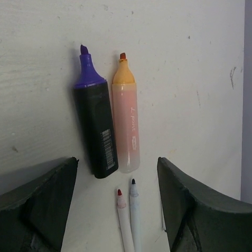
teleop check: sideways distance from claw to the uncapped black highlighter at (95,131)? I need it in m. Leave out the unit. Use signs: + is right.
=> -0.016
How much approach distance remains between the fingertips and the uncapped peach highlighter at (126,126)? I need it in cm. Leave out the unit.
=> 3.7
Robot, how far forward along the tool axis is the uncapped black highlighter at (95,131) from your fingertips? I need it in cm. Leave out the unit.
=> 1.7
